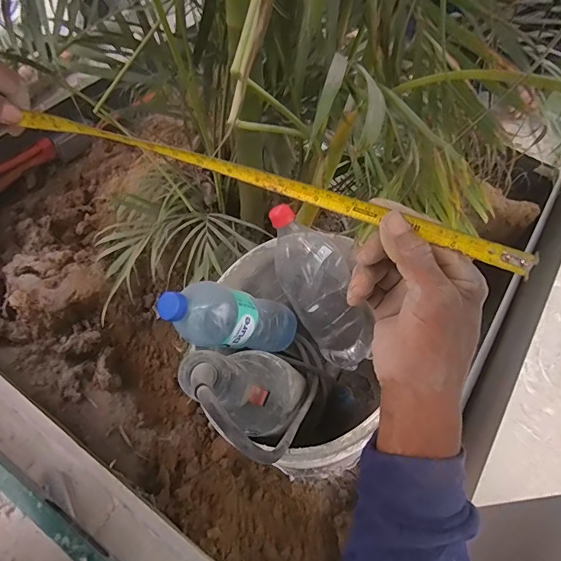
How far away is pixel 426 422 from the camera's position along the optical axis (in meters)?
0.27

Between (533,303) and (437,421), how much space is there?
1.988ft

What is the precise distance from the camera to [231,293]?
49.8 centimetres

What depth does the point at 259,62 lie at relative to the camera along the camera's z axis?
20.93 inches

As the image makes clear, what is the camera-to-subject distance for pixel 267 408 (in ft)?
1.43

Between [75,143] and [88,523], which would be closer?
[88,523]

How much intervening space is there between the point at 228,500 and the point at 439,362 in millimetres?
544

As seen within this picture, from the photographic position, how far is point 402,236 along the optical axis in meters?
0.27

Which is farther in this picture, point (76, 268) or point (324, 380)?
point (76, 268)

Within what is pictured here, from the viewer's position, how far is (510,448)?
0.59 meters

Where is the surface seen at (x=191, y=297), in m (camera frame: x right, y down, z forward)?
(-0.106, 0.020, 0.490)

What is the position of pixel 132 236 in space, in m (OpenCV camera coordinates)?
(-0.261, -0.077, 0.720)

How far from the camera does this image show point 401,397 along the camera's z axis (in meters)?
0.28

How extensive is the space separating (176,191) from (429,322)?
1.862 ft

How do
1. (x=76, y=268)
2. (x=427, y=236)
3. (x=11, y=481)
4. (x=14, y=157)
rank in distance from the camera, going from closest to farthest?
1. (x=427, y=236)
2. (x=11, y=481)
3. (x=76, y=268)
4. (x=14, y=157)

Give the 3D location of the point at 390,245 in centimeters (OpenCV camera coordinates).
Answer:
(7.4, -2.3, 27.2)

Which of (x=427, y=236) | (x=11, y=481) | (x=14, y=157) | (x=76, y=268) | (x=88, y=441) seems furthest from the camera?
(x=14, y=157)

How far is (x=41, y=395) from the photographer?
717 millimetres

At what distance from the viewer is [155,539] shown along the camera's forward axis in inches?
22.63

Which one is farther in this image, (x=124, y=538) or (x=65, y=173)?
(x=65, y=173)

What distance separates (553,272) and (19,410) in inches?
37.47

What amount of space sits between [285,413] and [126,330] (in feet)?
1.68

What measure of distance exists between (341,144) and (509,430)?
0.48 m
